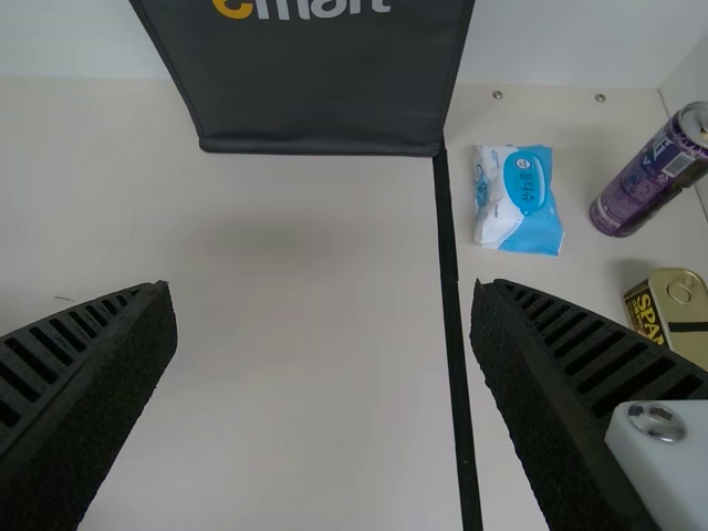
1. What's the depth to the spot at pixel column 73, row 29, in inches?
about 20.5 in
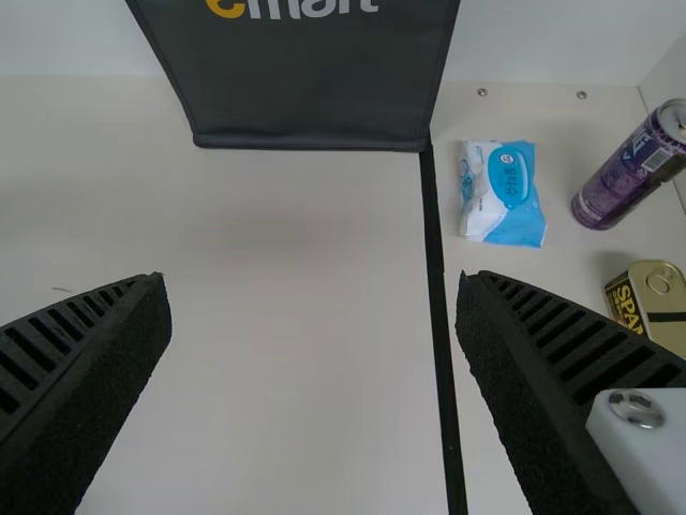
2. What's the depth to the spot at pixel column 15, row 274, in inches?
about 18.1 in
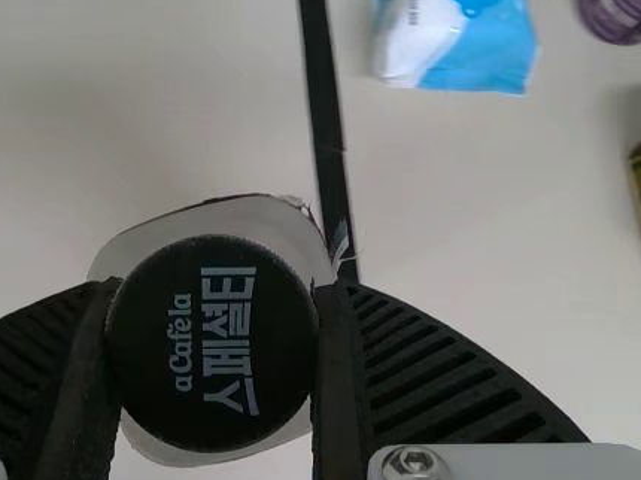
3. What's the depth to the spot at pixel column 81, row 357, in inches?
about 3.6 in
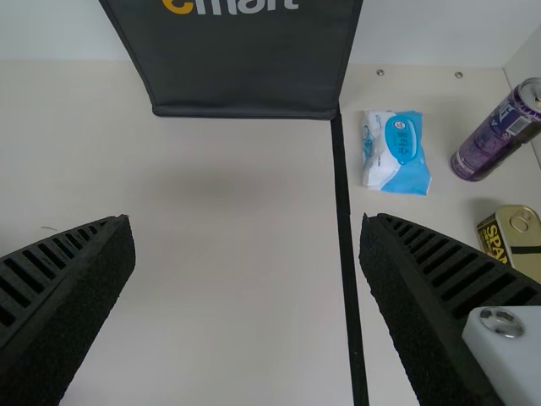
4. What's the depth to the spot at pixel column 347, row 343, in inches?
about 15.8 in
